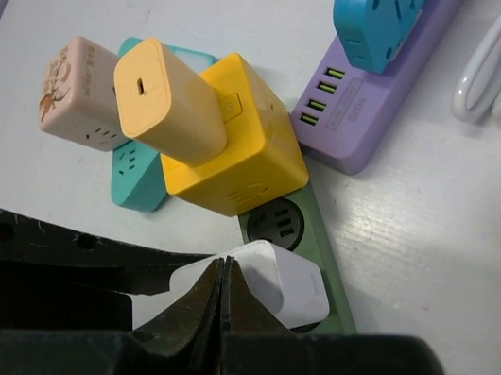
Calculate the distance from the teal adapter near [139, 191] to the white plug near [77, 102]. (in millimetres)
That's roughly 75 mm.
The yellow cube adapter near [168, 110]: how wide? (in millimetres)
It's about 58 mm across.
